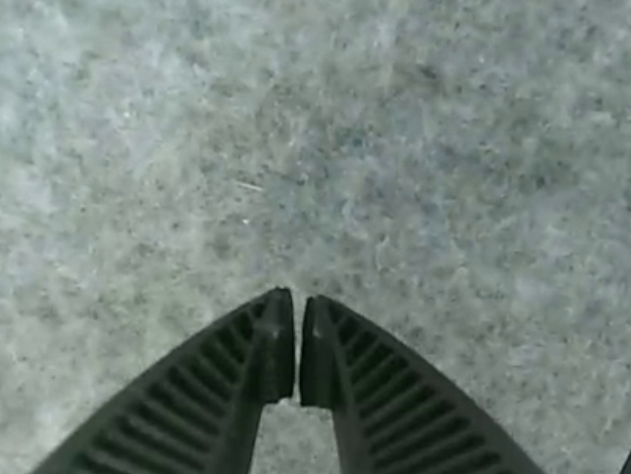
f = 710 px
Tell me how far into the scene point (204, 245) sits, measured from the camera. 14.5 centimeters.
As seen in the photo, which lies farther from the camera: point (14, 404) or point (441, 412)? Point (14, 404).
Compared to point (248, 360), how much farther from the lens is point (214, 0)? 2.7 centimeters.
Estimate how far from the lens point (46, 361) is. 14.7 centimeters.
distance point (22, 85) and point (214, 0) 4.1 centimeters.
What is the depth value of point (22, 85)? 14.0 centimeters.
